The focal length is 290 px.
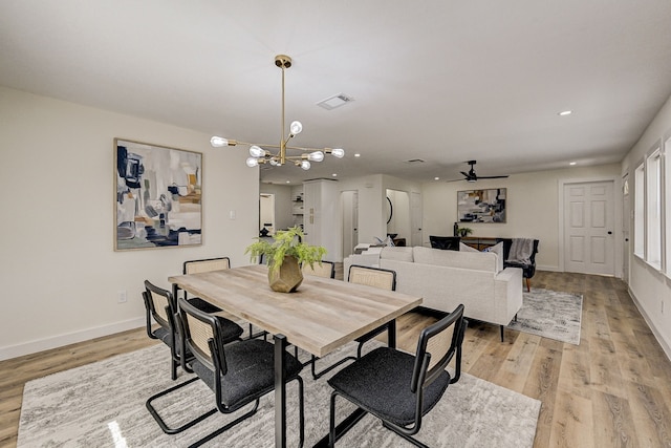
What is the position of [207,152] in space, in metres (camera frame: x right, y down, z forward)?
(-1.68, -0.93, 3.75)

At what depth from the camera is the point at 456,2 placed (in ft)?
4.87

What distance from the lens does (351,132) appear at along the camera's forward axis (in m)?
3.73

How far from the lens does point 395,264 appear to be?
141 inches

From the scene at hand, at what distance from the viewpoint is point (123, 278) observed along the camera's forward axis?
10.3 feet

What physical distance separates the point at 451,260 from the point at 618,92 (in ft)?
6.80

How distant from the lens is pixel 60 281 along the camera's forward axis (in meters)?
2.76

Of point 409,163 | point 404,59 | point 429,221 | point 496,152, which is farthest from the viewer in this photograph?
point 429,221

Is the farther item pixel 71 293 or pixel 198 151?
pixel 198 151

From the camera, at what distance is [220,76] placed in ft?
7.41

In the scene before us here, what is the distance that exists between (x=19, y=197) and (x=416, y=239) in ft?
25.8

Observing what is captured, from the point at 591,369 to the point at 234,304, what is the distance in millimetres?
2821

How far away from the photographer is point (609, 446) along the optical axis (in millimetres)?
1530

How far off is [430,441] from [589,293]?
4700 millimetres

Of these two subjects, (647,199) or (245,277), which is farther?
(647,199)

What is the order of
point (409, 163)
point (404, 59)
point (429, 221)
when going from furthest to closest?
point (429, 221), point (409, 163), point (404, 59)

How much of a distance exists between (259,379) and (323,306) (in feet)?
1.55

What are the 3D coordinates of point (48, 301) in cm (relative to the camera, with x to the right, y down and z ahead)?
(-270, 73, 270)

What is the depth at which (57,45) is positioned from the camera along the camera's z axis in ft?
6.05

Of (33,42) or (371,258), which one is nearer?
(33,42)

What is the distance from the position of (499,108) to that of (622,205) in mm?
4810

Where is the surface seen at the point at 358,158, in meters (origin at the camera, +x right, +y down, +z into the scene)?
(0.41, -1.20, 5.28)

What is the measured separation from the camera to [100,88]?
97.0 inches
